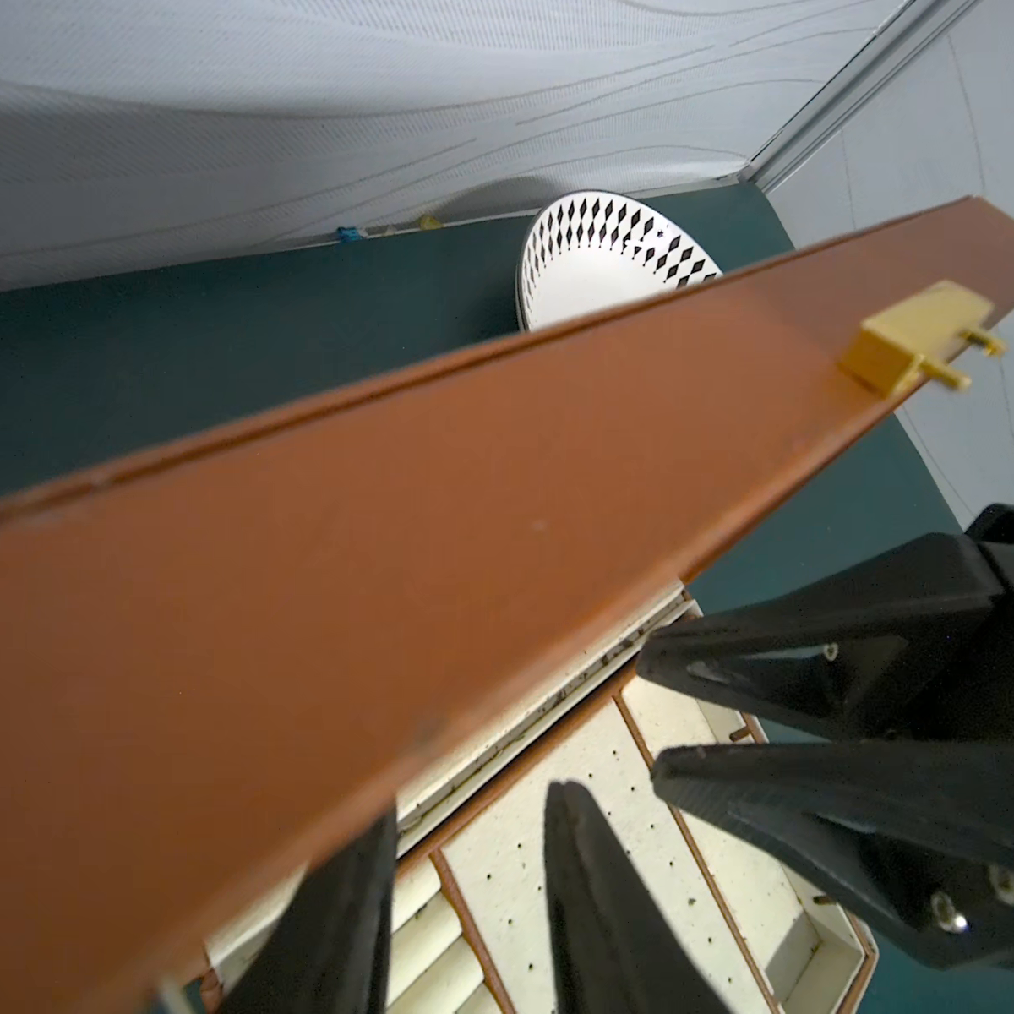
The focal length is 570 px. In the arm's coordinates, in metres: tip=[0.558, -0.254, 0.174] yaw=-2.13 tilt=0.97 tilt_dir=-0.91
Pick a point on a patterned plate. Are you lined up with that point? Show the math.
Patterned plate: pixel (605, 254)
Where the gripper would land if lowered straight down: (301, 781)
Gap right in the picture ≈ 0.167 m
Gap up in the picture ≈ 0.305 m
Picture right, in the arm's axes = (cos(yaw), sin(yaw)) = (cos(-2.13), sin(-2.13)) = (-0.531, -0.848)
Picture up, in the arm's axes = (-sin(yaw), cos(yaw)) = (0.848, -0.531)
Move = gap right · picture right + gap up · picture up = 0.167 · (-0.531, -0.848) + 0.305 · (0.848, -0.531) = (0.170, -0.304) m
New position = tip + move = (0.558, -0.254) + (0.170, -0.304) = (0.728, -0.558) m
Distance to move = √(0.170² + (-0.304)²) = 0.348 m
Lined up (within 0.02 m)? 0.348 ≥ 0.02, so no
